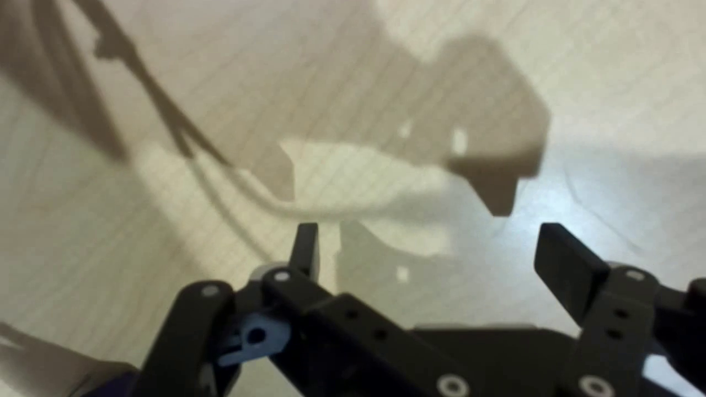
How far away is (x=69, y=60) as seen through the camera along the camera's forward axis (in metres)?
0.170

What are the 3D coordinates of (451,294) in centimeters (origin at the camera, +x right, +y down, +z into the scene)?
(4.9, 4.8, 20.5)

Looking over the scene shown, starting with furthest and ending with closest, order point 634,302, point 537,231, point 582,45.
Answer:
1. point 537,231
2. point 582,45
3. point 634,302

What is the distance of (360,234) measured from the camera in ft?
0.639

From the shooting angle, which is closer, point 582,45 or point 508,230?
point 582,45

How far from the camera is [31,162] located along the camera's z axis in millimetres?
189

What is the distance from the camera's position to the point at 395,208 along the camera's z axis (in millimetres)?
188

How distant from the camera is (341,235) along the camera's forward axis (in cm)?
19.6

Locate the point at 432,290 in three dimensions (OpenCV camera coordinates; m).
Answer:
(0.039, 0.046, 0.206)

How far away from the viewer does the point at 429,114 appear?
0.170 meters

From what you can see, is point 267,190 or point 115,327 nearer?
point 267,190

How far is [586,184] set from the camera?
0.178 metres

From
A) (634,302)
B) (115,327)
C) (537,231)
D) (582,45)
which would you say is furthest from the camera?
(115,327)

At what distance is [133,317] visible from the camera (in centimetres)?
22.4

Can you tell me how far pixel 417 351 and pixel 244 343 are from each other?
57 mm

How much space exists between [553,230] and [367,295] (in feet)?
0.315

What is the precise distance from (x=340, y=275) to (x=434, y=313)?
0.054 m

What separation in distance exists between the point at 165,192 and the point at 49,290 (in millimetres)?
97

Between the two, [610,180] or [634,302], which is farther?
[610,180]

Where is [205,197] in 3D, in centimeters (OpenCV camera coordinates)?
(-7.1, -0.1, 19.2)

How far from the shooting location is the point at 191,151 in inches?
7.19

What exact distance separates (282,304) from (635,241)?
16.9 cm
